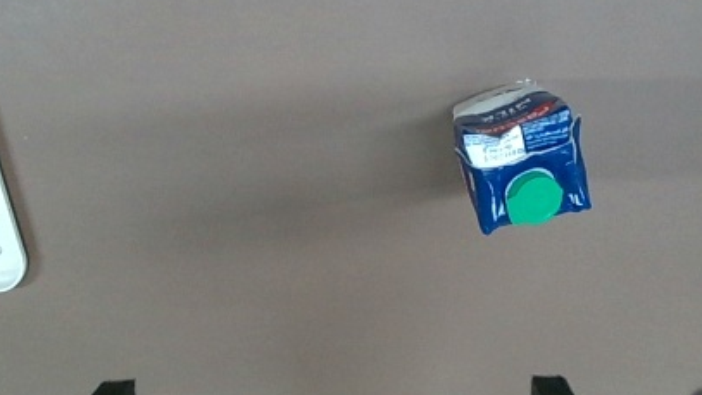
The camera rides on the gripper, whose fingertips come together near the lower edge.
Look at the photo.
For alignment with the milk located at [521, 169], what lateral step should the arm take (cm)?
Right 9.8 cm
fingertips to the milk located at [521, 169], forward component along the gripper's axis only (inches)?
About 9.2 in
